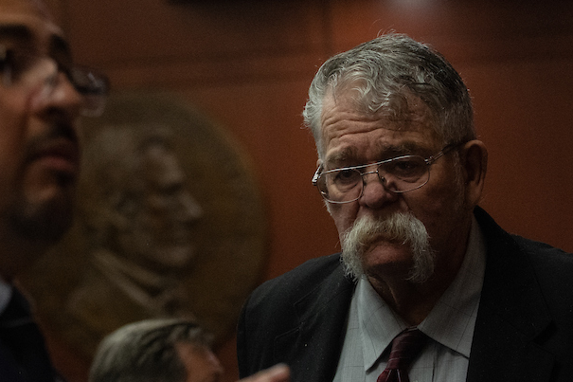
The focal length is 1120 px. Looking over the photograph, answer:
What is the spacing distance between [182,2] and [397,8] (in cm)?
118

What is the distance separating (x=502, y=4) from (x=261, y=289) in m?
3.62

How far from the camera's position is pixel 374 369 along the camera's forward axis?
209cm

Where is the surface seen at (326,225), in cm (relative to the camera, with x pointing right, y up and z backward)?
(9, -8, -261)

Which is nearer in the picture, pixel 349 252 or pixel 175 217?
pixel 349 252

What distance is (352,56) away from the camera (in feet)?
7.04

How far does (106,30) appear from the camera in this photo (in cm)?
613

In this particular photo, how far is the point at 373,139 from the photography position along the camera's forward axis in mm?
2045

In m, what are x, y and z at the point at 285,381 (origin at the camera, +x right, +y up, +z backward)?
(0.00, -0.23, -1.36)

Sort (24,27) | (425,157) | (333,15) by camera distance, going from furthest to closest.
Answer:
(333,15)
(425,157)
(24,27)

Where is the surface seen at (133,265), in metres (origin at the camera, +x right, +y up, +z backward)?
(-0.82, -0.40, -5.97)

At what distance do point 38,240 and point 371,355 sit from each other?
2.60ft

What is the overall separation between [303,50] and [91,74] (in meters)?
4.24

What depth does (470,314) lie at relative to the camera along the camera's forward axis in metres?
2.08

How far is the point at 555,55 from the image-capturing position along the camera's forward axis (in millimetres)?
5591

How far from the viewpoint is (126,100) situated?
19.8ft

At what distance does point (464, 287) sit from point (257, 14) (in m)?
4.04

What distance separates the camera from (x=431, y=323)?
6.78 ft

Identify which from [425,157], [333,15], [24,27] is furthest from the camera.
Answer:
[333,15]

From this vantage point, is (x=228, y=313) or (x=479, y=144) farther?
(x=228, y=313)

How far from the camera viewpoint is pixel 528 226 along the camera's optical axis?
558 centimetres

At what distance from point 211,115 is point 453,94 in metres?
3.92
